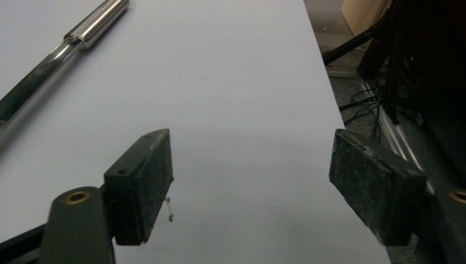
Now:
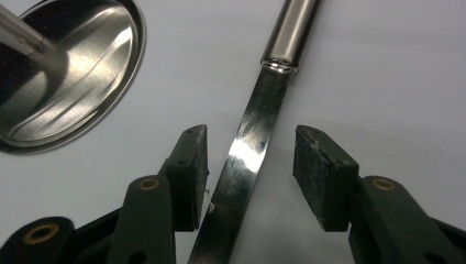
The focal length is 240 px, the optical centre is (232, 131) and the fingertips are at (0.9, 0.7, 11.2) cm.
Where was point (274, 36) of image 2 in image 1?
[81, 22]
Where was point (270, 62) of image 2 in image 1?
[70, 39]
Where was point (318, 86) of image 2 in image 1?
[108, 57]
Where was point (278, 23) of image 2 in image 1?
[90, 14]
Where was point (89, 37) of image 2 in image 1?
out of view
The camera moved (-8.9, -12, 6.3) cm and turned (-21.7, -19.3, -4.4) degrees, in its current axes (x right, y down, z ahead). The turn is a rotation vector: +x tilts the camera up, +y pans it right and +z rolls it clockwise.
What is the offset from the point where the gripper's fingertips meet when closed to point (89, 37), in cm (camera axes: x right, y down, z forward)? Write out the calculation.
Same point in image 1: out of view, so can't triangulate
Depth: about 18.8 cm
Right of the camera = (x - centre x) * depth / focal length = (89 - 232) * 18.8 / 240 = -11.2 cm
Down from the camera = (y - centre y) * depth / focal length = (37 - 131) * 18.8 / 240 = -7.4 cm
Offset = (right, down, depth) - fingertips = (-11.2, -7.4, 18.8) - (0.9, 0.7, 11.2) = (-12.1, -8.1, 7.6) cm
Between the fingers? no
